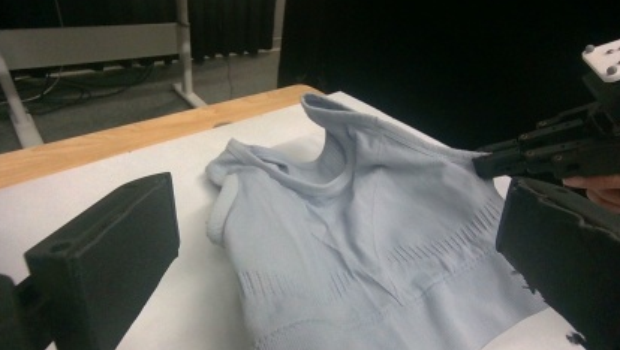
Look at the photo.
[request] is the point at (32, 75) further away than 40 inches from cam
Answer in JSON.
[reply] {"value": true}
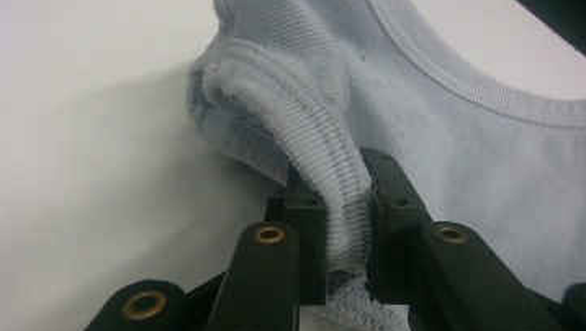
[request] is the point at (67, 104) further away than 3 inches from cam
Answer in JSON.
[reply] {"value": true}
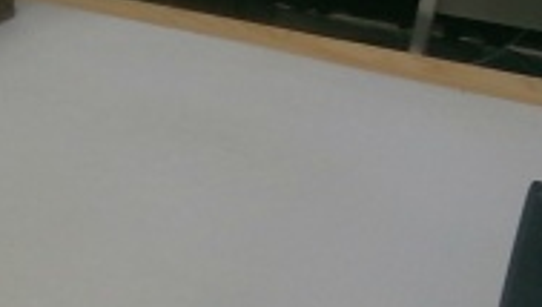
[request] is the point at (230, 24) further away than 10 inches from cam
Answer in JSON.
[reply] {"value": true}
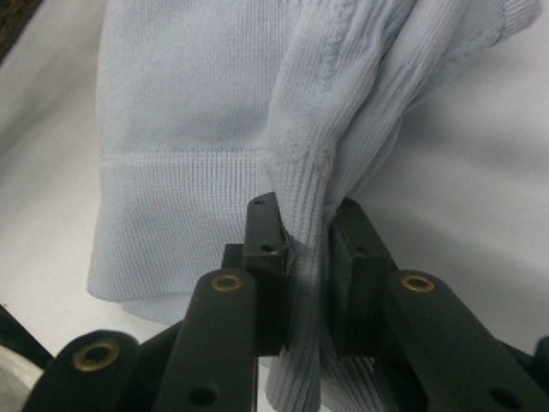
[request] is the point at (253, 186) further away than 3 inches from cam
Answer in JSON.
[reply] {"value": true}
